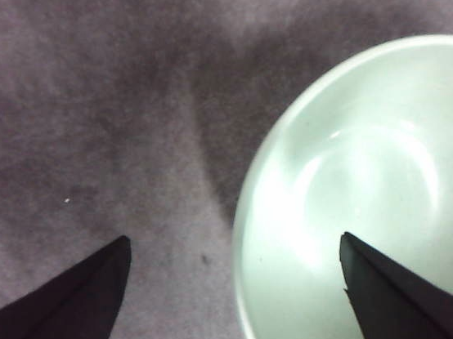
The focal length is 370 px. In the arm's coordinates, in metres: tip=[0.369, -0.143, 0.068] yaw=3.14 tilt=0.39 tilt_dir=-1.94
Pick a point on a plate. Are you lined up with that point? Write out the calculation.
Plate: pixel (378, 155)
Spot straight below the gripper: (239, 244)
Gap right in the image ≈ 0.067 m
Gap up in the image ≈ 0.029 m
Image right, in the arm's axes = (cos(yaw), sin(yaw)) = (cos(3.14), sin(3.14)) = (-1.000, 0.002)
Image up, in the arm's axes = (-sin(yaw), cos(yaw)) = (-0.002, -1.000)
Move = gap right × image right + gap up × image up = 0.067 × (-1.000, 0.002) + 0.029 × (-0.002, -1.000) = (-0.067, -0.029) m
Goal = tip + move = (0.369, -0.143) + (-0.067, -0.029) = (0.302, -0.172) m
Distance to move = √((-0.067)² + (-0.029)²) = 0.073 m
Lined up (within 0.02 m)? 0.073 ≥ 0.02, so no
